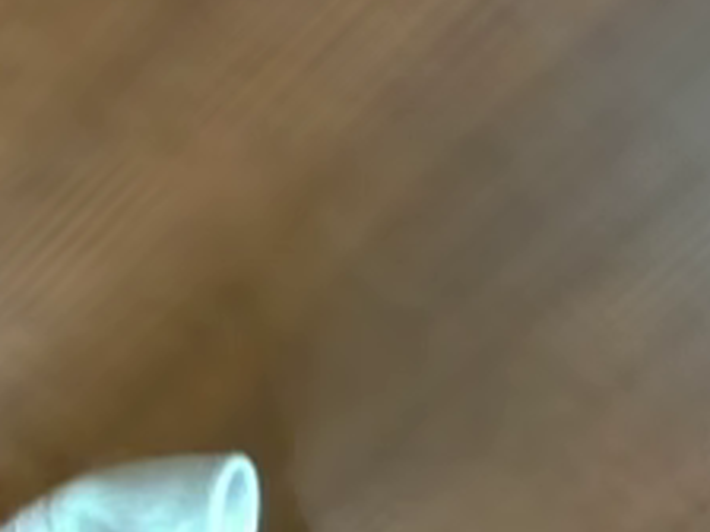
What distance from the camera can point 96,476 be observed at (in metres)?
0.164

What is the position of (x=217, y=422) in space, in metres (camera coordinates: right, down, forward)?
(-0.023, 0.026, 0.168)

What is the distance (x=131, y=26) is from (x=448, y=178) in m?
0.055

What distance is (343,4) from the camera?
0.162 meters

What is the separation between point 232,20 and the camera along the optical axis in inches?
6.28

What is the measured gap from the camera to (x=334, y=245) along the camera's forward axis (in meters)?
0.167

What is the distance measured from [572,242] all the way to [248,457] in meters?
0.063

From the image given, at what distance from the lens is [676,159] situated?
0.172 meters

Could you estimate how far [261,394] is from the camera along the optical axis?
169 mm

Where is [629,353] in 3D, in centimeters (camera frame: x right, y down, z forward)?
(4.3, 1.4, 17.6)

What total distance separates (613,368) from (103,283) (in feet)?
0.276

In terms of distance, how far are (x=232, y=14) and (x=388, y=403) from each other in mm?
67

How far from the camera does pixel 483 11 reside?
0.165 metres

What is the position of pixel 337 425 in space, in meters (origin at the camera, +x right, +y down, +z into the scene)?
(-0.003, 0.026, 0.171)

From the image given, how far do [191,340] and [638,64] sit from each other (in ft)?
0.269

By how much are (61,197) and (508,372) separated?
0.255 ft

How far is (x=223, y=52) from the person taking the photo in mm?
160

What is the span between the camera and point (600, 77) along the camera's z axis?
6.64 inches
